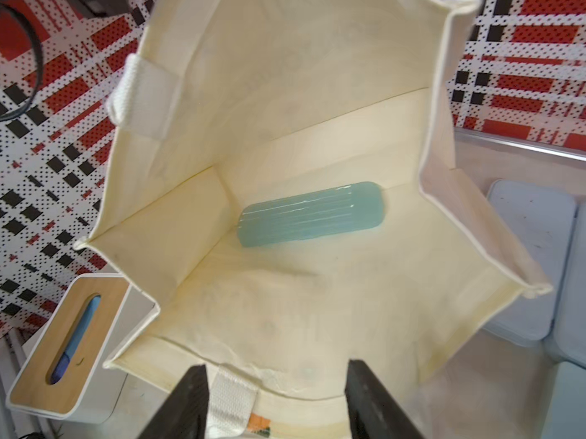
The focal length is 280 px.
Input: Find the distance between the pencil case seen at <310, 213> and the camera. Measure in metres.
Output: 0.342
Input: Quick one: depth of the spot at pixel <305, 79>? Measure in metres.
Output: 0.260
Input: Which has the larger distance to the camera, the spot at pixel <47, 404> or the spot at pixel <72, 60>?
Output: spot at pixel <72, 60>
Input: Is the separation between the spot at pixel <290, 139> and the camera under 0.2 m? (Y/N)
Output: N
